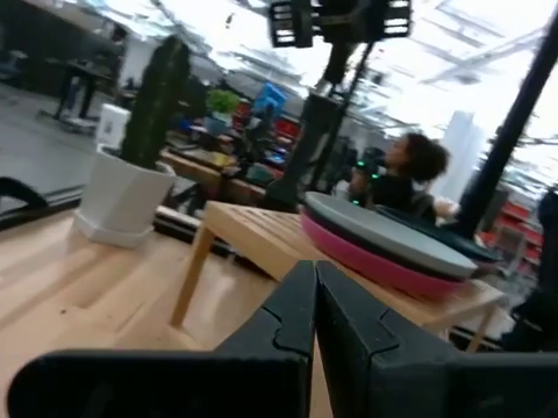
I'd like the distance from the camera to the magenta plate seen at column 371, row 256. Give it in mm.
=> 341 mm.
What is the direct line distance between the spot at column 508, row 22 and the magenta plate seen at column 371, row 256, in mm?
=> My estimate is 5338 mm.
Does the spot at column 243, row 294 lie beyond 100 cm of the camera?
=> no
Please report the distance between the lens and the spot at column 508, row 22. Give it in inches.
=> It's 173.1 in away.
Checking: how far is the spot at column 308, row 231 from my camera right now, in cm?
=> About 39.1 cm.
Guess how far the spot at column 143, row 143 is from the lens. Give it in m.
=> Roughly 0.618 m.
